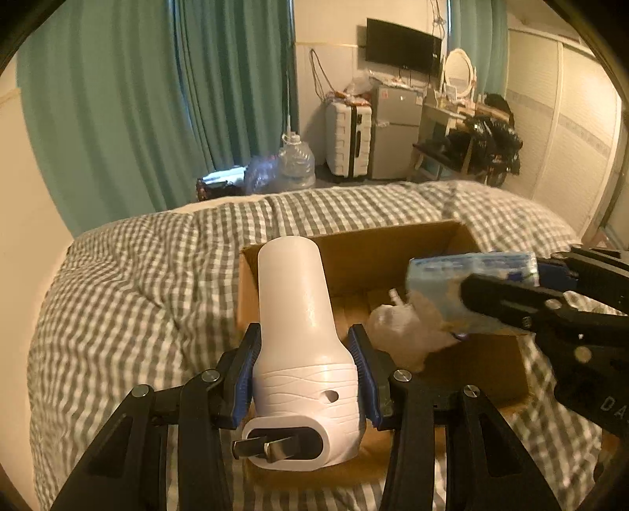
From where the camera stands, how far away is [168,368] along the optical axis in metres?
0.207

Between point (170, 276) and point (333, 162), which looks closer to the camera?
point (170, 276)

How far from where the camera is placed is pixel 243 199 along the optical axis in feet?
1.744

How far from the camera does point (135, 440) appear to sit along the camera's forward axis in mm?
40

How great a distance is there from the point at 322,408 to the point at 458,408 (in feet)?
0.150

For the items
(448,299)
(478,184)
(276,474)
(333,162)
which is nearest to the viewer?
(448,299)

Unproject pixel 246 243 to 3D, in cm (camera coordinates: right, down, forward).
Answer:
(-8.4, -3.6, 33.8)

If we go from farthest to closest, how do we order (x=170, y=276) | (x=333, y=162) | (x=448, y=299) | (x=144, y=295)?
(x=333, y=162) → (x=170, y=276) → (x=144, y=295) → (x=448, y=299)

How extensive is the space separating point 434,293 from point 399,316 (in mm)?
83

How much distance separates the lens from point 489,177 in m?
1.043

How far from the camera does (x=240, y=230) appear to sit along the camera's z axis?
1.173ft

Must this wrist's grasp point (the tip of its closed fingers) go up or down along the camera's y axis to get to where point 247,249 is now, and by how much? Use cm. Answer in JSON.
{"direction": "up", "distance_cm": 5.1}

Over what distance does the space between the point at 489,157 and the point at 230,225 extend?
4.548ft

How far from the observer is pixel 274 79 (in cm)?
153.9

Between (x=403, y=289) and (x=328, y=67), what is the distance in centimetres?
202.9

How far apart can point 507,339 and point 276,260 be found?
19.7cm

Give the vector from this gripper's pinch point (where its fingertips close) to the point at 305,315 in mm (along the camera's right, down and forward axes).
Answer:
(0, -16, -36)

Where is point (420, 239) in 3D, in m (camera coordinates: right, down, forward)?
(0.113, -0.028, 0.217)

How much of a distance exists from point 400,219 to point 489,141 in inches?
47.19

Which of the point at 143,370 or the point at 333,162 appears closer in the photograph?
the point at 143,370

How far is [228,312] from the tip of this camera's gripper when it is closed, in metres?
0.167

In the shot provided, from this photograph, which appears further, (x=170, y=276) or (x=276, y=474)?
(x=170, y=276)

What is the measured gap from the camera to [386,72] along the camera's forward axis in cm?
146.9

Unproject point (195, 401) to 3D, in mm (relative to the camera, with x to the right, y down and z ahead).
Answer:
(-34, 41, 61)

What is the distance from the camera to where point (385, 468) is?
0.436 ft

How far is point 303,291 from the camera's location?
10.0 cm

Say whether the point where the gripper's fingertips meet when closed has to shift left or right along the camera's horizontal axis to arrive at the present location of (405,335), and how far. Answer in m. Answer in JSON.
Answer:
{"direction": "right", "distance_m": 0.087}
